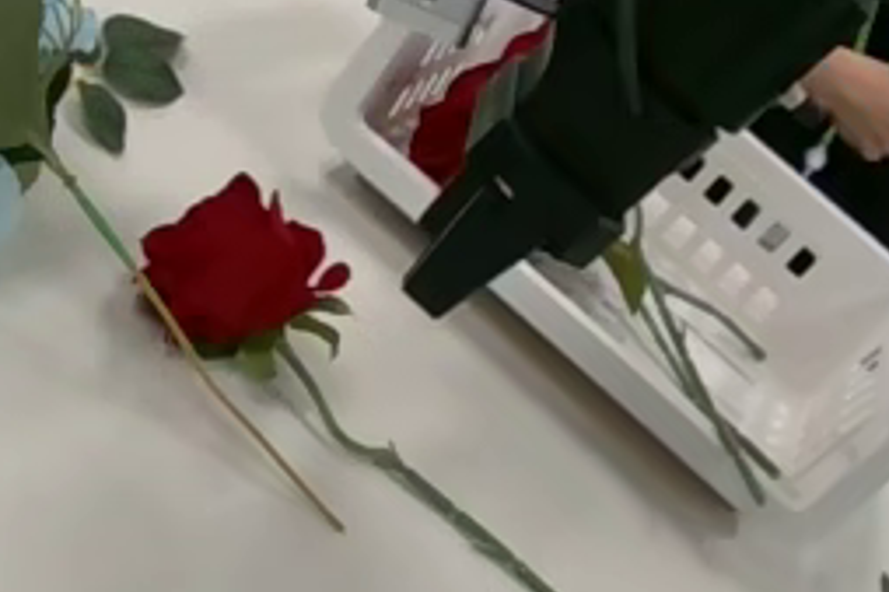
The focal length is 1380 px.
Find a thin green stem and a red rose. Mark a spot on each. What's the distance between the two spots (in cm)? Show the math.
Thin green stem: at (390, 460), depth ≈ 61.7 cm
Red rose: at (232, 267), depth ≈ 57.4 cm
Difference in the image plane ≈ 11.0 cm
Depth difference = 61.7 − 57.4 = 4.3 cm
Straight-line distance = √(difference in the image plane² + depth difference²) = √(11.0² + 4.3²) = 11.8 cm
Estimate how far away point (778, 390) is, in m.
0.917
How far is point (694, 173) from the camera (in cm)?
97.1
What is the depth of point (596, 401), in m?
0.777
